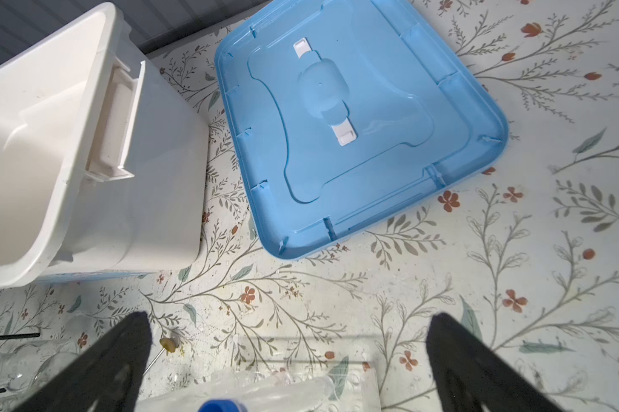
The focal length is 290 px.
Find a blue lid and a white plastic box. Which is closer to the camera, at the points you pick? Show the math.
Blue lid: at (365, 120), depth ≈ 30.2 cm
White plastic box: at (47, 215), depth ≈ 18.1 cm
Comparison: 18.1 < 30.2
Closer to the camera: white plastic box
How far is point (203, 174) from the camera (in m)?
0.362
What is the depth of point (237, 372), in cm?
26.8
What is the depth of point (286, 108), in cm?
35.2
